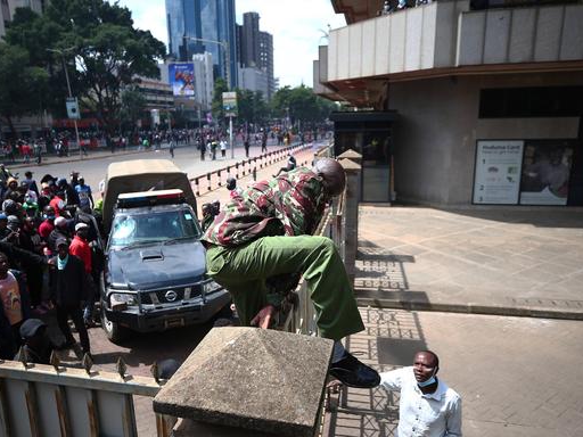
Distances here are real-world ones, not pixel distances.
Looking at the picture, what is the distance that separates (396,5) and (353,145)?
481 cm

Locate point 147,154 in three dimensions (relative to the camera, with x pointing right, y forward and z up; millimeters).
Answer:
(-14337, 43759, 6398)

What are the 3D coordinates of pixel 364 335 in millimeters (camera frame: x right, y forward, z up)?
(1120, 6934, -1790)

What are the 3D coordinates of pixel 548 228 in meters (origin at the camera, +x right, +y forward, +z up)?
(7.24, 13.07, -0.27)

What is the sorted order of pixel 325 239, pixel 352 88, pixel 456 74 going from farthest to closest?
pixel 352 88
pixel 456 74
pixel 325 239

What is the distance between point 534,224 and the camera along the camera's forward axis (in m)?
13.5

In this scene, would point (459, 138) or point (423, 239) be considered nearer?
point (423, 239)

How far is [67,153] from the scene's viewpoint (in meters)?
42.6

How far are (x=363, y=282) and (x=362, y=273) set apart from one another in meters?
0.56

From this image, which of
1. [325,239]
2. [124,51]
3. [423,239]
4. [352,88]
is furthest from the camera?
[124,51]

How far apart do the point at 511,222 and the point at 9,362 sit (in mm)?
14089

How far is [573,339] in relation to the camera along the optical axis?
269 inches

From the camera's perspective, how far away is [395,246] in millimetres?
11352

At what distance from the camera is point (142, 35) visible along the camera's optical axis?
53.6 metres

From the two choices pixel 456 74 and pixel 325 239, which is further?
pixel 456 74

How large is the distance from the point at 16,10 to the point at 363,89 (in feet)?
143

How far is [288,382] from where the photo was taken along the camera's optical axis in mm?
1502

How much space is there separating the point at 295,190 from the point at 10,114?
157 feet

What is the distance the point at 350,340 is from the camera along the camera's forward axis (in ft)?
22.0

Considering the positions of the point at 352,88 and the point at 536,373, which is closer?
the point at 536,373

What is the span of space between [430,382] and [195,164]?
3029 cm

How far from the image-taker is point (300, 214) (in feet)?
8.22

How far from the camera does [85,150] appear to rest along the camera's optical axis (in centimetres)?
4494
